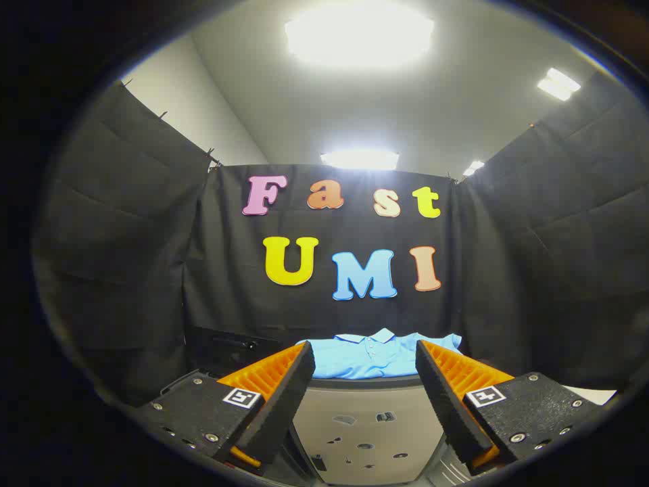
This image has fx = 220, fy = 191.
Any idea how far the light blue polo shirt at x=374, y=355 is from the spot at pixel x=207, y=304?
98.0cm
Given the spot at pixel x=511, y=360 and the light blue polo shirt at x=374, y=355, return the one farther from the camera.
the spot at pixel x=511, y=360
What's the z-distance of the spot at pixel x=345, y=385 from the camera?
33.7cm
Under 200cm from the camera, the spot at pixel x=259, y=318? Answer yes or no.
yes
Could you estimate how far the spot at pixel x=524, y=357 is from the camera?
48.1cm
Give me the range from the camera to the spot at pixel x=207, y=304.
105.6cm
